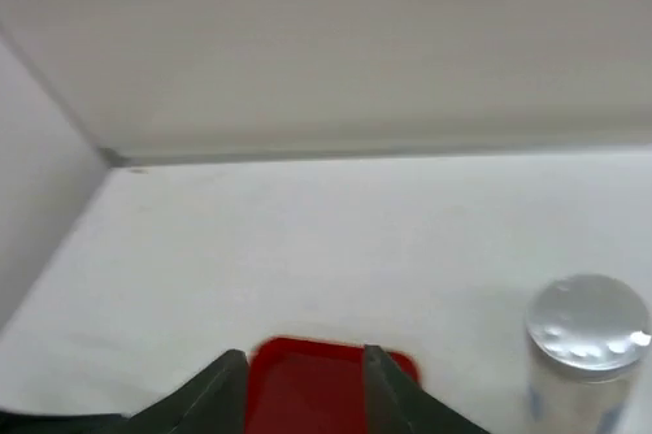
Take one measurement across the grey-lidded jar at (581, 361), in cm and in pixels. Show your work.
Actual size ≈ 5.5 cm
Opposite edges: (530, 364), (642, 358)
Size in the image = sqrt((642 - 530)^2 + (364 - 358)^2) = 112 px
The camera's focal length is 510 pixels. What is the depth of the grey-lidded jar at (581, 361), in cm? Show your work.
Distance from the camera = focal length * actual size / size in the image = 510 * 5.5 / 112 = 25.0 cm
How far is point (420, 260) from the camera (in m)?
0.502
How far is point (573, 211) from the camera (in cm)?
47.4
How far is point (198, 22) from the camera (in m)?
0.553
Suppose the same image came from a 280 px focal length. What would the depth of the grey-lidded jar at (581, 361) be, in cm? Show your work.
Distance from the camera = focal length * actual size / size in the image = 280 * 5.5 / 112 = 13.8 cm
